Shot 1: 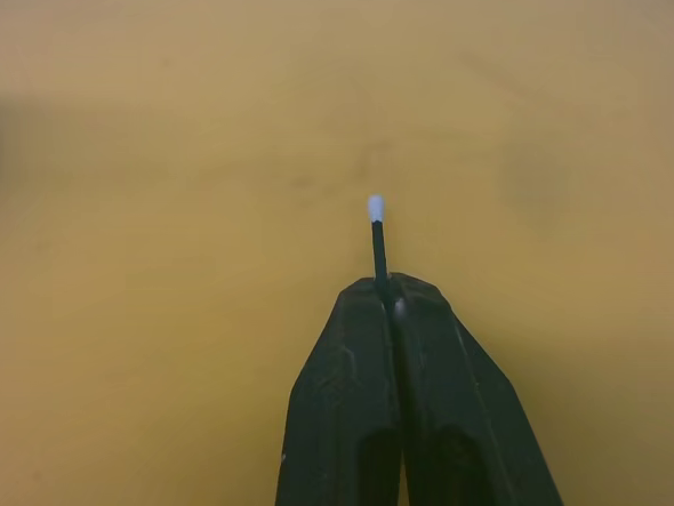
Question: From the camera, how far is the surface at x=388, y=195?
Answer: 142mm from the camera.

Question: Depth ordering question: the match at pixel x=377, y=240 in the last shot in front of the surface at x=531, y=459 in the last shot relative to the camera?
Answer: no

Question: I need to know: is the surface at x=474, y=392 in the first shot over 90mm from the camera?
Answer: no

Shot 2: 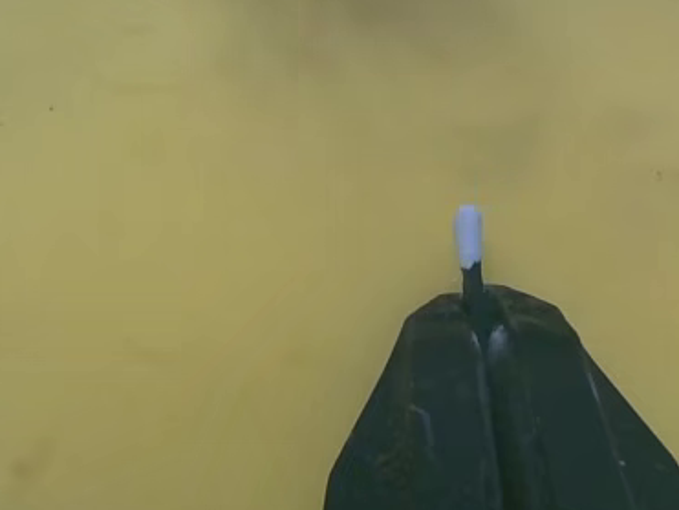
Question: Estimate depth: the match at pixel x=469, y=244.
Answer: Around 108mm.

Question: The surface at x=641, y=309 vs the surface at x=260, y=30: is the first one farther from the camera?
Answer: no

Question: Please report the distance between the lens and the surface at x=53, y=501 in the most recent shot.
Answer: 92mm from the camera.

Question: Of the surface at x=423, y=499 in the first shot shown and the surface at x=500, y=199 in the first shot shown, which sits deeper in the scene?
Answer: The surface at x=500, y=199 in the first shot shown is farther.

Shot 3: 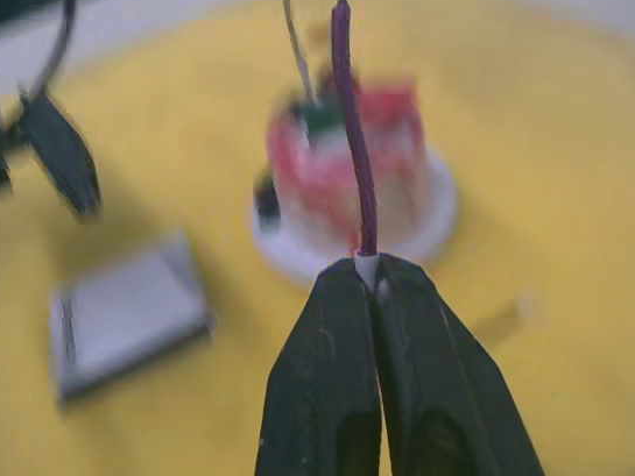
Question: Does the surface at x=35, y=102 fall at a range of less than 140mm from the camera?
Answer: no

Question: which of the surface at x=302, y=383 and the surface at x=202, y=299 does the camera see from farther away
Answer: Looks like the surface at x=202, y=299.

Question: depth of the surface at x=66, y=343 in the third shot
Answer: I'd estimate 257mm.

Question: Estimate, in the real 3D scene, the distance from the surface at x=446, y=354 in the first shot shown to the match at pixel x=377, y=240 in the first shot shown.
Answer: They're about 59mm apart.

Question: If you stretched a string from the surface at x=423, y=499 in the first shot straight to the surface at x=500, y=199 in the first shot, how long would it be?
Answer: It's about 99mm.

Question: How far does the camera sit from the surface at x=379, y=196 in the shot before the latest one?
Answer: I'd say 119mm.

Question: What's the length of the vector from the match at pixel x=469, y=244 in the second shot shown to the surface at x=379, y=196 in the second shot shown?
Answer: Roughly 19mm in a straight line.

